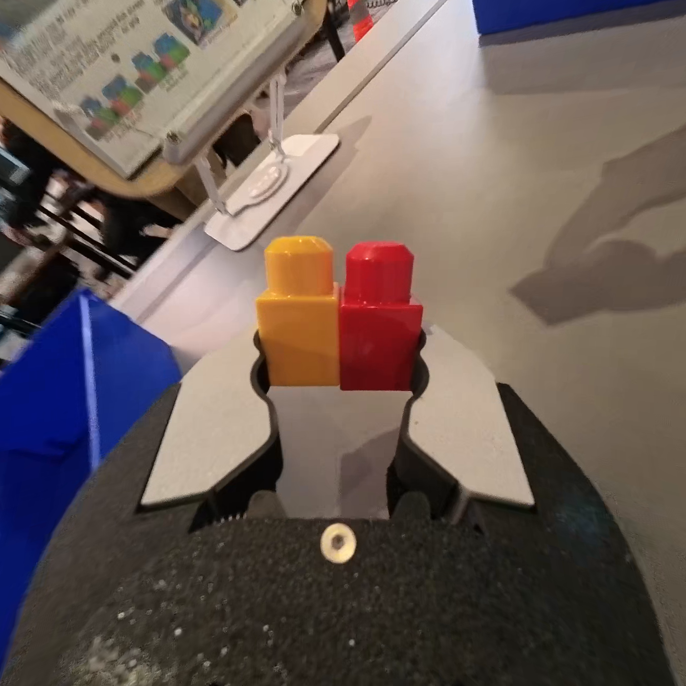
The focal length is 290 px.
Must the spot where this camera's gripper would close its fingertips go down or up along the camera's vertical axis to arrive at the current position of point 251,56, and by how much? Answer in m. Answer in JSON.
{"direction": "up", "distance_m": 0.271}

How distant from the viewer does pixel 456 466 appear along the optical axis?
65 mm

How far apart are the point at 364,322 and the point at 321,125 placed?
50.7 cm

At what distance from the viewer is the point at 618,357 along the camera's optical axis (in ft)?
0.48

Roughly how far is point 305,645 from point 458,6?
0.70 metres

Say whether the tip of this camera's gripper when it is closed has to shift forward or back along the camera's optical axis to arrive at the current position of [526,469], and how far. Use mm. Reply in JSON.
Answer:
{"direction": "back", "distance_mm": 78}

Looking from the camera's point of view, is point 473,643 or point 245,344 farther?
point 245,344

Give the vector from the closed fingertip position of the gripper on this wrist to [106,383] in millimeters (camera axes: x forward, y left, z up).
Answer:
(52, 159, -37)

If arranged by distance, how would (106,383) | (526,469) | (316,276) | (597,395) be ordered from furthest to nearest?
(106,383) → (597,395) → (316,276) → (526,469)

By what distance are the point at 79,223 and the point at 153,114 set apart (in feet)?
9.14

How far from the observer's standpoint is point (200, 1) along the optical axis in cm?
27.9

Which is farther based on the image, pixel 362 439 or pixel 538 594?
pixel 362 439

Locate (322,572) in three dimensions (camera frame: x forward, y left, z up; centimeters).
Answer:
(4.6, 0.3, -3.6)

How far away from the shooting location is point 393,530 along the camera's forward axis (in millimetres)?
51

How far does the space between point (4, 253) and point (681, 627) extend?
10.244ft

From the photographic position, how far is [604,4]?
27.2cm

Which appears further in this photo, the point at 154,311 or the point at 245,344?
the point at 154,311

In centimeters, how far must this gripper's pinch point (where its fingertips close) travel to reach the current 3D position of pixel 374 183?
24.7

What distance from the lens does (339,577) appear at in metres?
0.04

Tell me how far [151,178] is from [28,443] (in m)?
0.33

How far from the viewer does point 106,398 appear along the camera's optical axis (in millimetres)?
182

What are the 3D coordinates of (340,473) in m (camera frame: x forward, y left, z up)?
(0.186, 0.001, -0.084)

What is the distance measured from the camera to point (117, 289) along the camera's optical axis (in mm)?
2175

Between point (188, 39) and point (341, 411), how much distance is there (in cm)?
38.0

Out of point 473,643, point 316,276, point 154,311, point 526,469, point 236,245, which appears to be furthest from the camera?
point 154,311

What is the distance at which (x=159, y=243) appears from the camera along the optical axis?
180.6 cm

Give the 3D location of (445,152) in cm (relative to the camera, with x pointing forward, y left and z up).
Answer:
(28.8, -10.2, 19.0)
